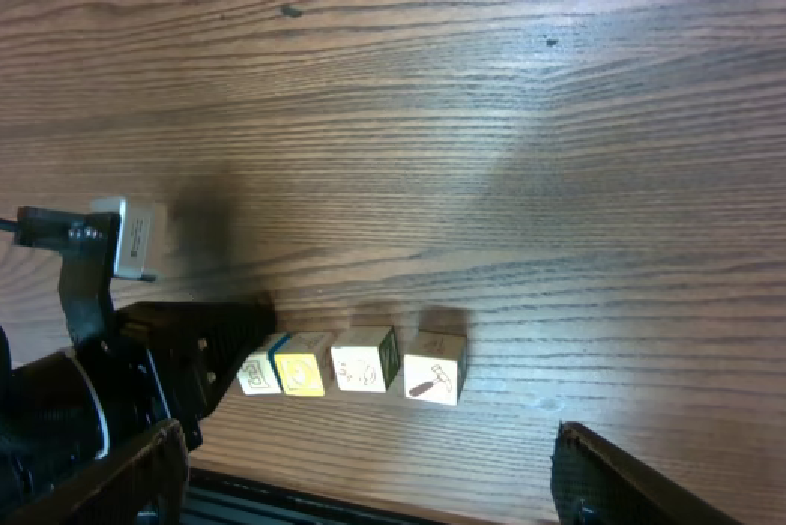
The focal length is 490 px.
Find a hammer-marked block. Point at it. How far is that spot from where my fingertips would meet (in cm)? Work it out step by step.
Where the fingertips would meet: pixel (365, 448), depth ≈ 9.5 cm
Hammer-marked block: pixel (436, 363), depth ≈ 26.8 cm
Forward = object depth - fingertip depth = 26.8 - 9.5 = 17.3 cm
Right of the fingertips ≈ 3.8 cm
Down from the fingertips ≈ 1.7 cm
Total distance = √(forward² + right² + down²) = √(17.3² + 3.8² + 1.7²) = 17.8 cm
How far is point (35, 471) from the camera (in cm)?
20.6
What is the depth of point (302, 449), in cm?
37.1
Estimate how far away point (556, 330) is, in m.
0.268
